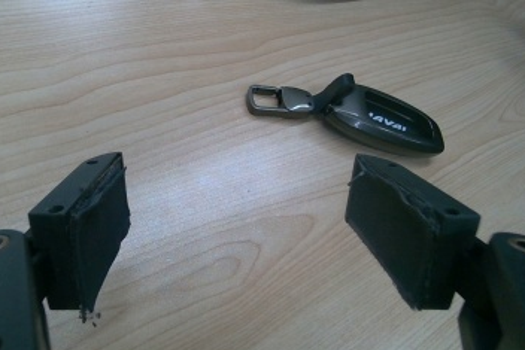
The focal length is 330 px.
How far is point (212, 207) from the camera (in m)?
0.162
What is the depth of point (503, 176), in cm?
23.6
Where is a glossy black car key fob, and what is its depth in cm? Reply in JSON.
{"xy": [367, 115], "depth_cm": 20.0}
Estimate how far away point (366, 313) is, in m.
0.157
